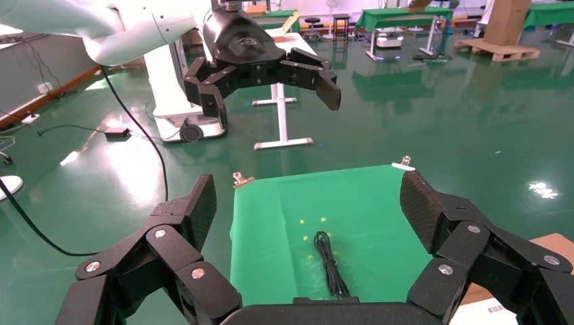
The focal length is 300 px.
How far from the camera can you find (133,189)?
976 mm

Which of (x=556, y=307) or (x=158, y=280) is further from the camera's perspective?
(x=158, y=280)

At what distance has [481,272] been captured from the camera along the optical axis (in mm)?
97

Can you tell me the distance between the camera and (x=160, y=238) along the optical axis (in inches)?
3.80

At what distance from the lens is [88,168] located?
1094 millimetres

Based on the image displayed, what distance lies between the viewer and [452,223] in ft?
0.350

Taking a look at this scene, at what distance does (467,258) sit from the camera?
0.277ft

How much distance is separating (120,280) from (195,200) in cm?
4.1

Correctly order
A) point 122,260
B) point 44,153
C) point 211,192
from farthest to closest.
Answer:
point 44,153, point 211,192, point 122,260

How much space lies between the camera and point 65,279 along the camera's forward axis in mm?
687

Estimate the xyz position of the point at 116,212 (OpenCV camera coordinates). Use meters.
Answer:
(-0.518, 0.140, 0.882)

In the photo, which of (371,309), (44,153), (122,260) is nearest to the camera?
(371,309)

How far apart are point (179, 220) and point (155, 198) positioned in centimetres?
91.3

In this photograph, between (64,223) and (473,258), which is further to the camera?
(64,223)

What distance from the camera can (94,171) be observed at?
42.28 inches

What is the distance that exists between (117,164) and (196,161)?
29.7 cm

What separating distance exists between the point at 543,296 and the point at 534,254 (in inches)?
0.56

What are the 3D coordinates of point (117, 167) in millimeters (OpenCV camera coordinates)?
(-638, 7, 1092)

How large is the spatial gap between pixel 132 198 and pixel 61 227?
0.638 ft

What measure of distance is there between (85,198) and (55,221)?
107 millimetres

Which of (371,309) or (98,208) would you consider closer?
(371,309)

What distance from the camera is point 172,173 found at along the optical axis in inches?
41.17

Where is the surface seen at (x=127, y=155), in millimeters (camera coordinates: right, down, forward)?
(-641, -41, 1167)
